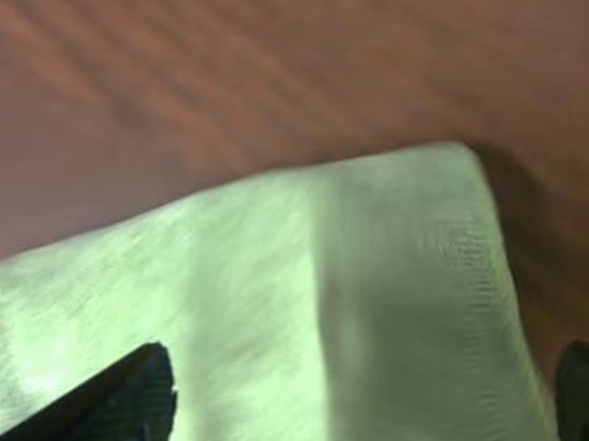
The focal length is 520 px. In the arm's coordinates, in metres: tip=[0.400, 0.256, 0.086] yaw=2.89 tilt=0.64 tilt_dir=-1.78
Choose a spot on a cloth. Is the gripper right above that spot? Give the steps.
Cloth: at (313, 279)
Where the gripper would land: (364, 351)
Error right in the image ≈ -0.017 m
Error up in the image ≈ 0.023 m
Image right, in the arm's axes = (cos(yaw), sin(yaw)) = (cos(2.89), sin(2.89)) = (-0.969, 0.249)
Image up, in the arm's axes = (-sin(yaw), cos(yaw)) = (-0.249, -0.969)
Move = error right × image right + error up × image up = -0.017 × (-0.969, 0.249) + 0.023 × (-0.249, -0.969) = (0.011, -0.027) m
Target = tip + move = (0.400, 0.256) + (0.011, -0.027) = (0.411, 0.229) m
Length of the move = √(0.011² + (-0.027)²) = 0.029 m
Lined up (within 0.02 m)? 0.029 ≥ 0.02, so no
